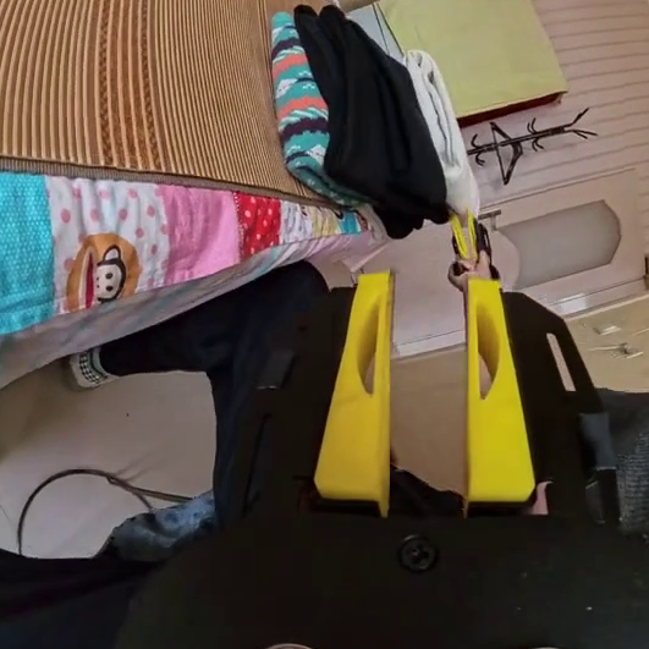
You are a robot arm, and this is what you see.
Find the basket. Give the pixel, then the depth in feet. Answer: I don't see any basket in this image.
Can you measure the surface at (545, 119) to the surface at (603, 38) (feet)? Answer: 2.8 ft
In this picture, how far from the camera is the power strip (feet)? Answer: I don't see the power strip anywhere in the frame.
